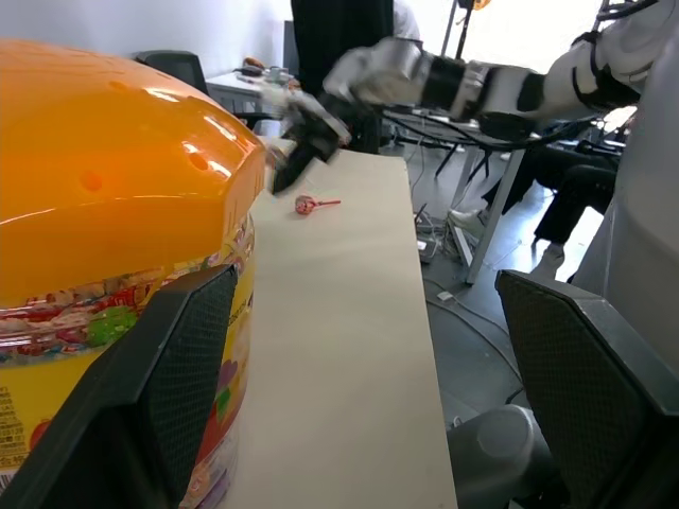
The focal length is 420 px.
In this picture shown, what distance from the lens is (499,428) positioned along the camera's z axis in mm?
448

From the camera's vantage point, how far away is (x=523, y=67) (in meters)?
0.420

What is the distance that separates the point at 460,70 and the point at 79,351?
433 mm

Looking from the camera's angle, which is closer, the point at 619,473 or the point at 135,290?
the point at 619,473

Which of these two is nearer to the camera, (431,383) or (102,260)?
(102,260)

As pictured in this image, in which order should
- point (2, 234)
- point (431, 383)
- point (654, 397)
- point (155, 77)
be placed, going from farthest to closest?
point (431, 383) → point (155, 77) → point (2, 234) → point (654, 397)

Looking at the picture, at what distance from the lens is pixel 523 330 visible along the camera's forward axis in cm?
8.9

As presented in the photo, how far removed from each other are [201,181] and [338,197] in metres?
0.552

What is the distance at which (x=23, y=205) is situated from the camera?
0.083 metres

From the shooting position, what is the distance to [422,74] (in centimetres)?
42.7

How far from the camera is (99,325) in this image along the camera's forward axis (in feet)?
0.342

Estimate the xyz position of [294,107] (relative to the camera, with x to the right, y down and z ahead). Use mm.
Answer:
(-45, -149, 417)

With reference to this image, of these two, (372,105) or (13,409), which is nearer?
(13,409)

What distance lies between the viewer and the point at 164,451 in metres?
0.063

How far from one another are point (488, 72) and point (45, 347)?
0.444 m

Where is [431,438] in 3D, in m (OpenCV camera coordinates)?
(0.064, 0.128, 0.290)

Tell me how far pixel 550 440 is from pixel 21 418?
4.90 inches

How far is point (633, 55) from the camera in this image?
336mm

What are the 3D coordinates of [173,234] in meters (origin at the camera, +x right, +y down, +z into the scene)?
(-0.042, -0.005, 0.106)

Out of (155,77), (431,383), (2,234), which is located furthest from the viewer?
(431,383)

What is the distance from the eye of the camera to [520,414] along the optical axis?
0.446 meters

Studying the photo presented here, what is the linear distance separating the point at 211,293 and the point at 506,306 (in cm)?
6.7

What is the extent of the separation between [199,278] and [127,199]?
2.9 centimetres
